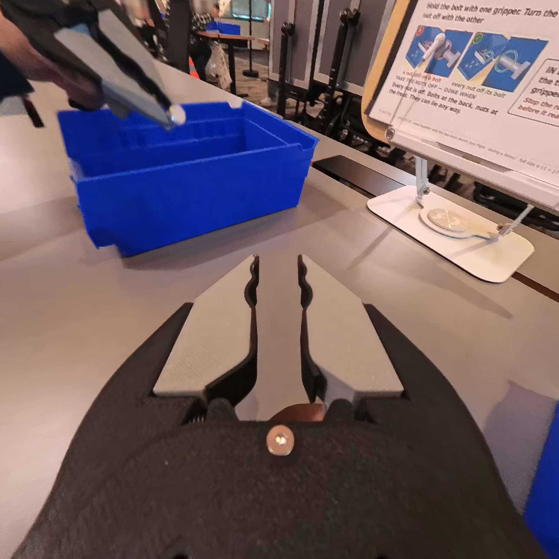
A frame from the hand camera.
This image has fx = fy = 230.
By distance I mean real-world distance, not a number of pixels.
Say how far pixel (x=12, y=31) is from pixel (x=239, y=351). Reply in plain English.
Pixel (x=239, y=351) lies at a distance from pixel (x=12, y=31) of about 37.3 centimetres.
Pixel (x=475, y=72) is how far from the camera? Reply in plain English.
The distance from the camera to pixel (x=475, y=72) is 23.8 centimetres.
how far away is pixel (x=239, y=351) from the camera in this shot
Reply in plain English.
The camera is separated from pixel (x=239, y=351) by 7.4 centimetres.
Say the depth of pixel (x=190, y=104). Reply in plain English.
From the viewpoint of this photo, pixel (x=190, y=104) is 37.8 centimetres away.
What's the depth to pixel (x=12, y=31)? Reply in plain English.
In camera coordinates, pixel (x=12, y=31) has a depth of 21.7 centimetres.
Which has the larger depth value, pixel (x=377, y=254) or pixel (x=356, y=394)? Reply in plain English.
Of pixel (x=377, y=254) and pixel (x=356, y=394), the one farther from the camera is pixel (x=377, y=254).
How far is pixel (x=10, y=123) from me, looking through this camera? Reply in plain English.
In this image, the depth of pixel (x=10, y=123) is roughly 52.4 centimetres.
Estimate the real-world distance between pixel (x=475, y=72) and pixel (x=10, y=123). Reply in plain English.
The straight-line distance between pixel (x=475, y=72) and pixel (x=10, y=123) is 86.2 centimetres.
